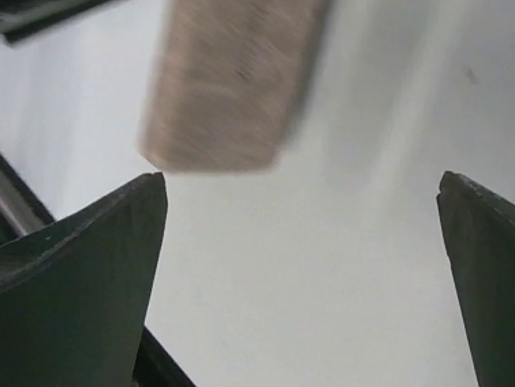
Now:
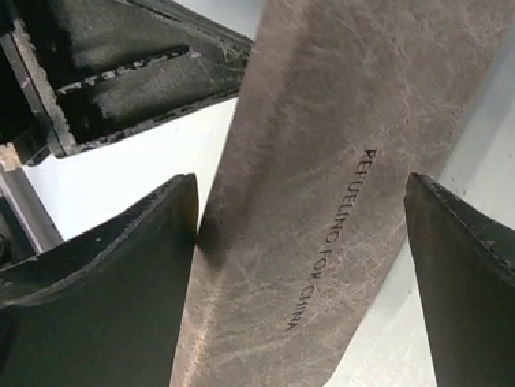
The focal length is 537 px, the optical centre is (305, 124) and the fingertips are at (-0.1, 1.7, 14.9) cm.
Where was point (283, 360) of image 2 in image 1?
[239, 114]
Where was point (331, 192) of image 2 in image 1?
out of view
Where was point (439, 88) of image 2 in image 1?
out of view
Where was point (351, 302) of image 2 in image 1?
[283, 73]
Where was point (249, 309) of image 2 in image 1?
[211, 42]
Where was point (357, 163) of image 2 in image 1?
out of view
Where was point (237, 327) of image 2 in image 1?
[203, 57]
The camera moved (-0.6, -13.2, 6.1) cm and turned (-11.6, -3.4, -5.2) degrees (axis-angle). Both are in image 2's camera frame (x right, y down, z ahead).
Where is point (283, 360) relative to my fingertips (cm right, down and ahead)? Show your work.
Same point in image 1: (239, 114)
Lens distortion: small
Without the rotation = (239, 114) rotated by (11.6, 3.4, 5.2) degrees = (276, -1)
Parallax in y = -1 − 360 = -361 px
Pixels from centre = -1 − 124 = -125 px
Depth = (focal length × move down − pixels from centre × move ahead) ÷ parallax = (537 × (-13.2) − (-125) × 6.1) ÷ (-361) = (-7088.4 − (-762.5)) ÷ (-361) = -6325.9 ÷ (-361) = 17.5 cm
Right of the camera = (x − centre x) × depth ÷ focal length = (283 − 305) × 17.5 ÷ 537 = -0.7 cm
Down from the camera = (y − centre y) × depth ÷ focal length = (360 − 124) × 17.5 ÷ 537 = 7.7 cm
Offset = (right, down, depth) − fingertips = (-0.7, 7.7, 17.5) − (-0.1, 1.7, 14.9) = (-0.6, 6.0, 2.6) cm
Between the fingers? no
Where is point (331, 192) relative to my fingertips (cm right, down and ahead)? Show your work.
Same point in image 1: out of view, so can't triangulate
Depth ≈ 14.2 cm
Right of the camera = (x − centre x) × depth ÷ focal length = (331 − 305) × 14.2 ÷ 537 = 0.7 cm
Down from the camera = (y − centre y) × depth ÷ focal length = (192 − 124) × 14.2 ÷ 537 = 1.8 cm
Offset = (right, down, depth) − fingertips = (0.7, 1.8, 14.2) − (-0.1, 1.7, 14.9) = (0.8, 0.1, -0.7) cm
Between the fingers? yes
